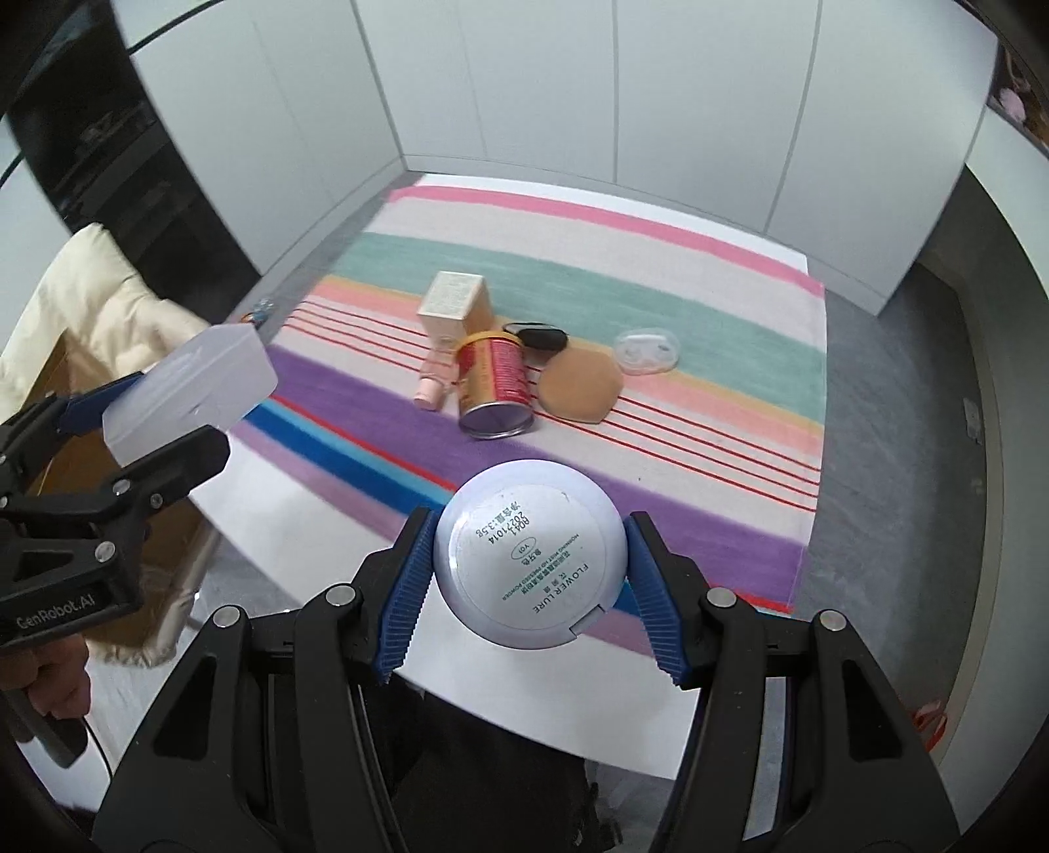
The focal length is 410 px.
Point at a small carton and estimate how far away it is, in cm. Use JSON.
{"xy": [457, 306], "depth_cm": 31.5}
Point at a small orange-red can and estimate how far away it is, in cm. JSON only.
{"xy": [493, 383], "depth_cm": 27.5}
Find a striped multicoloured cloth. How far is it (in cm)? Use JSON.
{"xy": [712, 445], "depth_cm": 29.0}
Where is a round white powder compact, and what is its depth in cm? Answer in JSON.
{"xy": [530, 549], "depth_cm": 10.6}
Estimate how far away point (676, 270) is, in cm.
37.8
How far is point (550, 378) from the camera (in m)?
0.31
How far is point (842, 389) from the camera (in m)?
0.78
